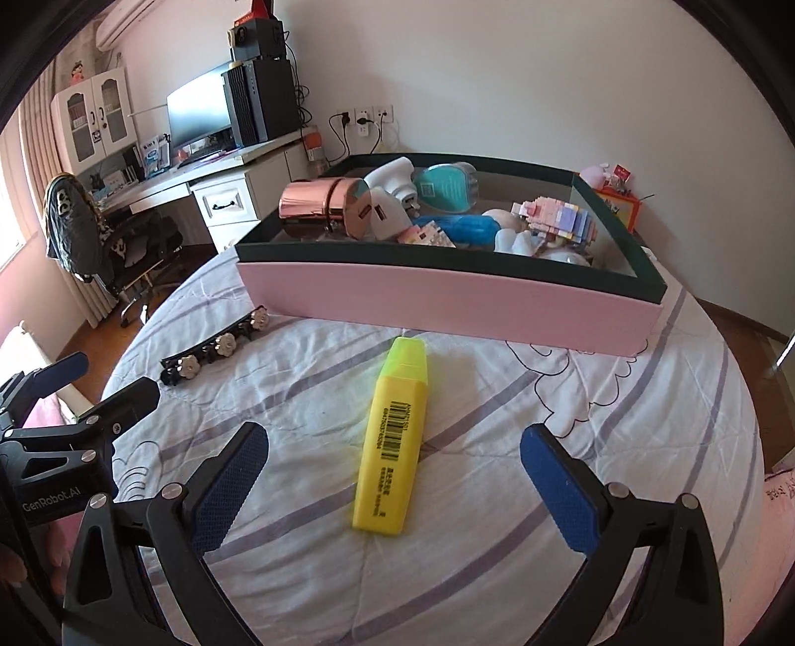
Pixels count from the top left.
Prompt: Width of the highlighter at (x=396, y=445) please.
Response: 2.5 cm

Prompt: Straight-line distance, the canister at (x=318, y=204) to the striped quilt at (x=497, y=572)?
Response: 22.2 cm

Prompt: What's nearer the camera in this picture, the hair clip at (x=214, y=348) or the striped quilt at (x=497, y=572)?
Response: The striped quilt

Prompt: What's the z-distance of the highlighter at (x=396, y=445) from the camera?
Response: 12.9 cm

